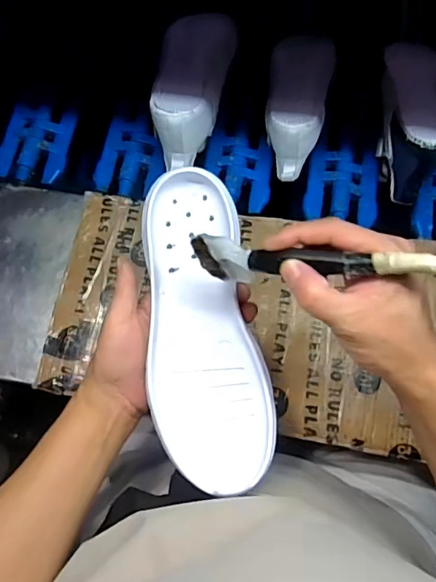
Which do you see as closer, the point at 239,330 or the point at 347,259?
the point at 347,259

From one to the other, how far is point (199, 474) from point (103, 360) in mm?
122

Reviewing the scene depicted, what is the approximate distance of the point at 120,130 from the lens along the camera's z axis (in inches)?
26.70

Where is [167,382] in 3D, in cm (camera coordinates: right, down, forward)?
(-4.3, 7.6, 41.6)

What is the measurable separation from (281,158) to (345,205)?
0.109 m

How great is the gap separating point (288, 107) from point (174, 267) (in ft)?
0.901

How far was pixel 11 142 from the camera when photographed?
0.675 metres

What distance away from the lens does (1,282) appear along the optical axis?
0.584 m

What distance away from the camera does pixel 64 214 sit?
0.606 m

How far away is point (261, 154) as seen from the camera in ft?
2.168

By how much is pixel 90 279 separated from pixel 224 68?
341 millimetres

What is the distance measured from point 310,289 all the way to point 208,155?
0.410 m

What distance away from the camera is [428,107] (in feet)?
1.916

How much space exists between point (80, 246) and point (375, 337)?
0.391m

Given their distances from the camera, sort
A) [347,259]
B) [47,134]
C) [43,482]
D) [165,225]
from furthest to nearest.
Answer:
[47,134]
[165,225]
[43,482]
[347,259]

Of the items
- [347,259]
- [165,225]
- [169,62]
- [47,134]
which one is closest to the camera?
[347,259]

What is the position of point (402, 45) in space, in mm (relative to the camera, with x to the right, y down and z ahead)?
(243, -322, 647)

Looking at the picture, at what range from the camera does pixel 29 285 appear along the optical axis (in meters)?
0.580

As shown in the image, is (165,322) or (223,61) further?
(223,61)

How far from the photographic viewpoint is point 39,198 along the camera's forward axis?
2.014 feet

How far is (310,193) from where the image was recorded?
0.650 meters

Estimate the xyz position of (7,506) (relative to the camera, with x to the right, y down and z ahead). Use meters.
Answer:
(-0.167, 0.170, 0.390)

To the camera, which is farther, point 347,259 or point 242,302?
point 242,302
